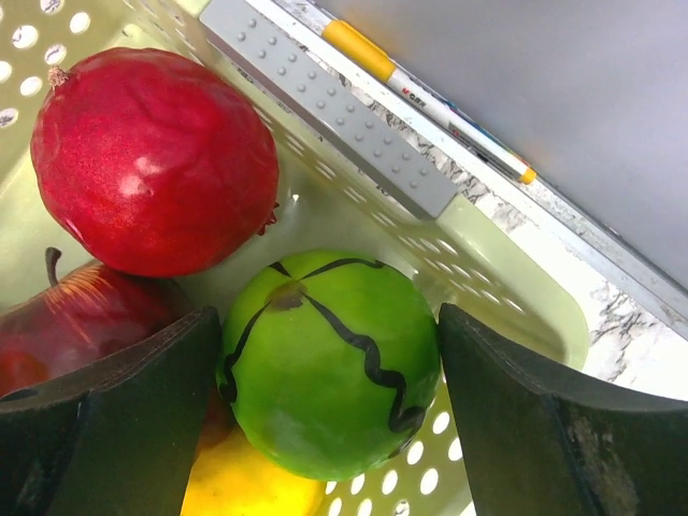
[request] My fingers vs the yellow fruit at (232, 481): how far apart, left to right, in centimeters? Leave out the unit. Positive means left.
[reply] 3.7
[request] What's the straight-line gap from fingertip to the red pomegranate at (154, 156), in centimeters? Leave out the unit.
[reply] 7.5
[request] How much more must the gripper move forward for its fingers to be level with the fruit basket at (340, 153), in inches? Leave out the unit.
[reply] 0.8
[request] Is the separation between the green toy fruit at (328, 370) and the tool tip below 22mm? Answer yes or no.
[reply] No.
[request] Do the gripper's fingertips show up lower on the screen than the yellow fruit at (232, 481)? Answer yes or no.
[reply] No.
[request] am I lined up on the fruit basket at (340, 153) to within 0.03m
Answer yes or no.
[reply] No.
